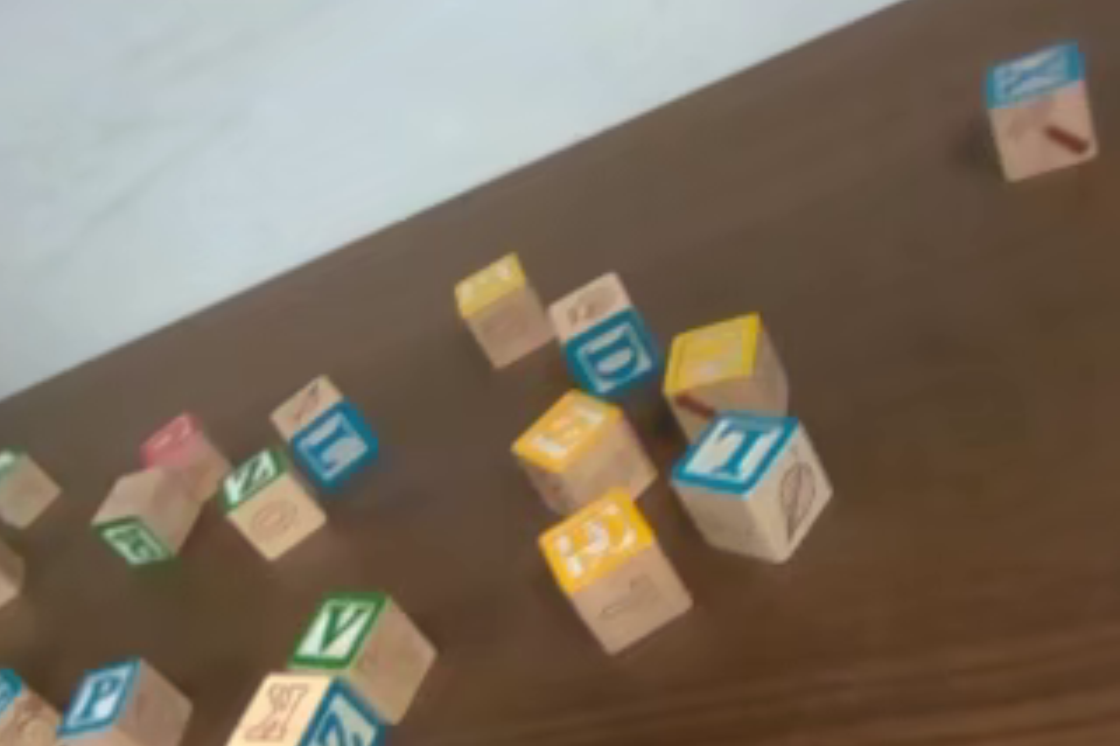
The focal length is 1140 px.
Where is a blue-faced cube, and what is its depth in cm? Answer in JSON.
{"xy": [600, 327], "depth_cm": 41.9}
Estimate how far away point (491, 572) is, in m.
0.400
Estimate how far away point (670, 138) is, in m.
0.571
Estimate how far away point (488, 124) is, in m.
0.621
